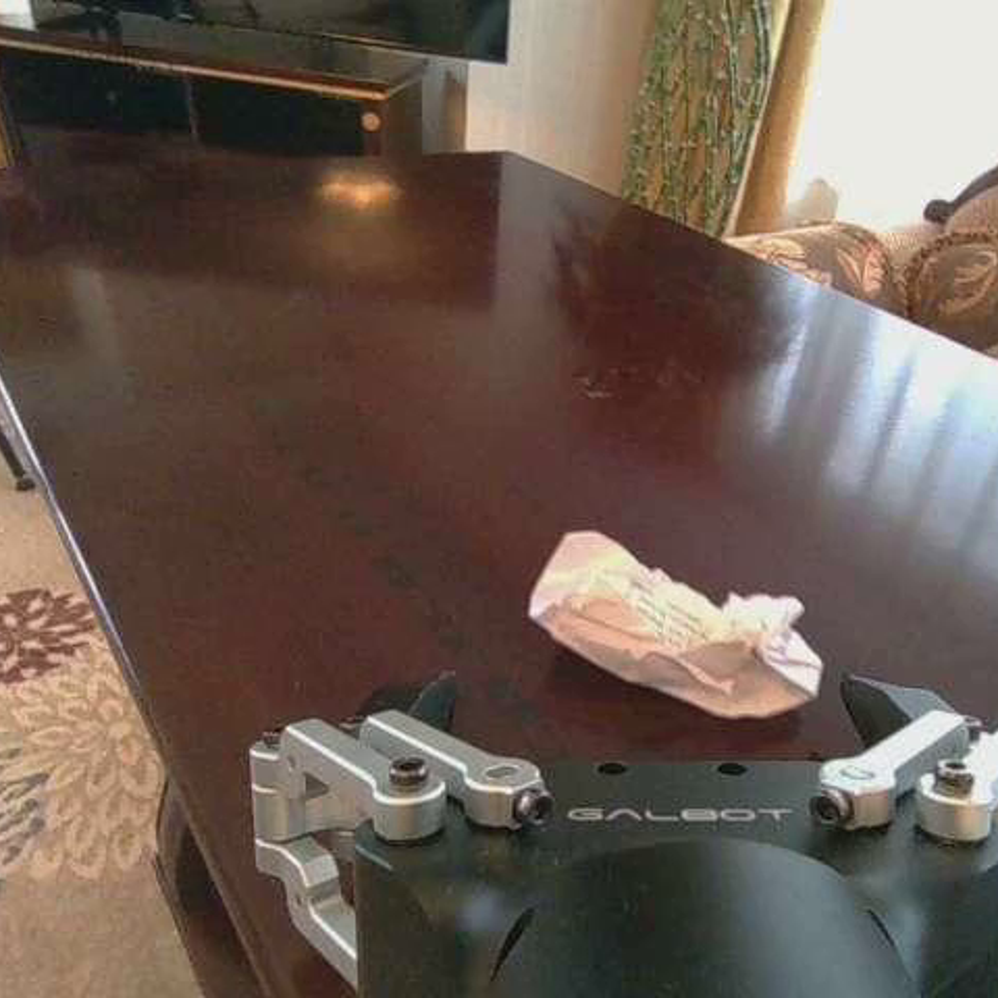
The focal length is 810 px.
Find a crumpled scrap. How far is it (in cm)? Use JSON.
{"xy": [672, 624], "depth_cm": 21.8}
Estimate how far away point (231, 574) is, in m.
0.243
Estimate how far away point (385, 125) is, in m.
2.051
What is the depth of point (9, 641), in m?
1.234
